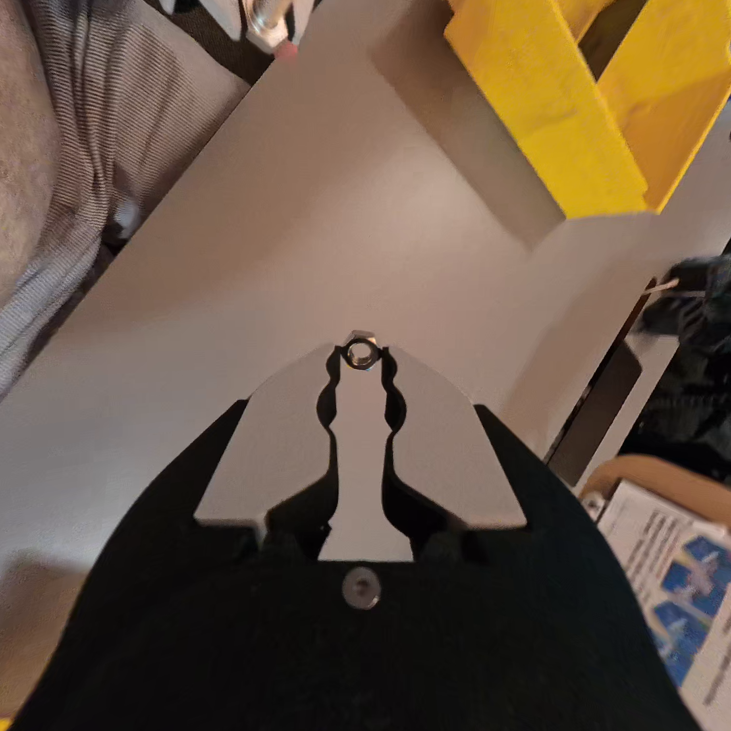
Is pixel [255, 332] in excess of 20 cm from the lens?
Yes.
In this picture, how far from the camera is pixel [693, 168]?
53.8 cm.
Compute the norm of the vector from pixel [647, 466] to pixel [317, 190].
42.5 cm.
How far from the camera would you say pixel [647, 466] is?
32.7 cm.
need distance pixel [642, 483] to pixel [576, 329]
24.0 cm.
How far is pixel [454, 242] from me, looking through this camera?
36.8 cm.
